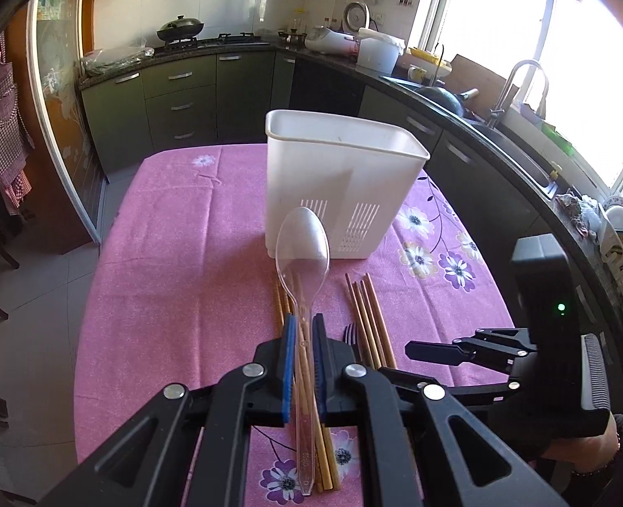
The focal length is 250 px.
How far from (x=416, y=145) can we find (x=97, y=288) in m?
0.394

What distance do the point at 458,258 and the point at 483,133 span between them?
814 mm

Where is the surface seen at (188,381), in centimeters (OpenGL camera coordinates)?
(-11.5, -12.0, -19.5)

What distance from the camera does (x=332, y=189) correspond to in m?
0.218

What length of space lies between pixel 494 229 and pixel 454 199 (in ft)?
0.565

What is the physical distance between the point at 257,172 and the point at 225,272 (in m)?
0.200

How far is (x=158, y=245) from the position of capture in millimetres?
281

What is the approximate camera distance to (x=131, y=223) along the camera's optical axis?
0.293 meters

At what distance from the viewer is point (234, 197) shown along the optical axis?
14.00 inches

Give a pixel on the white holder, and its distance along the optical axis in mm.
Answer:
(342, 183), 214 mm

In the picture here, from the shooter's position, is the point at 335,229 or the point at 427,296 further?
the point at 427,296

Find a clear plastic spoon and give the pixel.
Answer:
(303,257)

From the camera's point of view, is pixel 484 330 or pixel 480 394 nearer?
pixel 480 394

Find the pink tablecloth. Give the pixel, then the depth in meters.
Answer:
(182, 257), 0.277 meters

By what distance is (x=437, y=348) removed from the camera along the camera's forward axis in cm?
18.3

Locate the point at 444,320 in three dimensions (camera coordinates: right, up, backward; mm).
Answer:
(171, -84, -284)

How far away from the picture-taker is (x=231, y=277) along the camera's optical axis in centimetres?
27.4

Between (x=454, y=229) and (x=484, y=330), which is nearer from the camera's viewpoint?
(x=484, y=330)

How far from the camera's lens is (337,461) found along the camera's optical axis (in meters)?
0.172

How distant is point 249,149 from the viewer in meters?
0.447
